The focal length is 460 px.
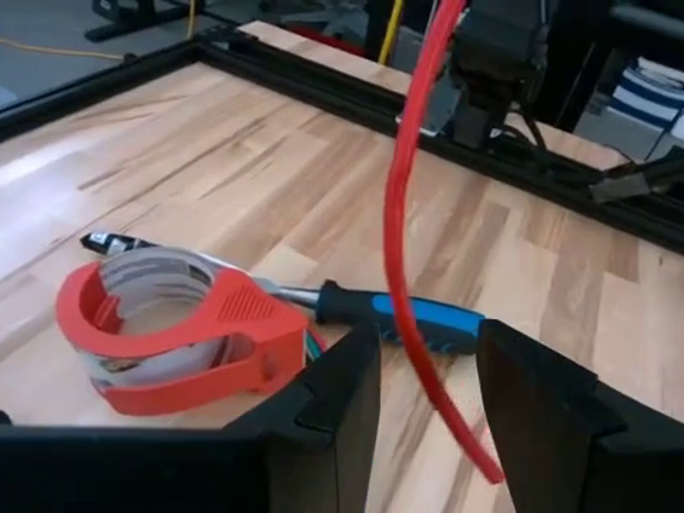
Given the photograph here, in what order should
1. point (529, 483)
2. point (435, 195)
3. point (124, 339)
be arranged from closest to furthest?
1. point (529, 483)
2. point (124, 339)
3. point (435, 195)

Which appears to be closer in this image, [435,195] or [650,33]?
[435,195]

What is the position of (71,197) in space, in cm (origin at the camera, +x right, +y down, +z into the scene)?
(-22.3, -4.9, 39.7)

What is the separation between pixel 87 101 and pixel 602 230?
553 millimetres

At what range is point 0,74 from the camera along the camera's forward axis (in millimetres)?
2082

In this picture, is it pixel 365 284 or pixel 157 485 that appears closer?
pixel 157 485

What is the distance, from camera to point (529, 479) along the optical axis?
0.241 ft

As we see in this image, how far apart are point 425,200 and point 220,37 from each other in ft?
1.23

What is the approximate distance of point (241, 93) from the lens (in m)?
0.57

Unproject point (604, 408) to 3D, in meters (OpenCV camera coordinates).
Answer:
(0.036, 0.021, 0.060)

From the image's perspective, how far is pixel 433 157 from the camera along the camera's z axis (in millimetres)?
519

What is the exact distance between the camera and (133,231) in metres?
0.38

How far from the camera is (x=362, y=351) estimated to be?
0.08 metres

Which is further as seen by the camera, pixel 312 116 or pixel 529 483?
pixel 312 116

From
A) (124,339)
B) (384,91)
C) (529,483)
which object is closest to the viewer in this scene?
(529,483)

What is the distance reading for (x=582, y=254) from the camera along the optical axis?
1.413 feet

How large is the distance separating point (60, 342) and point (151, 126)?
0.881 ft

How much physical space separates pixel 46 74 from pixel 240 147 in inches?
84.98

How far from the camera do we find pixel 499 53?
1.344 ft

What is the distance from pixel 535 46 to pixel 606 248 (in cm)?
20.6

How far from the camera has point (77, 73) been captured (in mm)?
2174

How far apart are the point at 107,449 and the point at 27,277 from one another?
1.176 ft

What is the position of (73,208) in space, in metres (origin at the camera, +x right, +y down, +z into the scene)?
(-0.217, -0.039, 0.388)
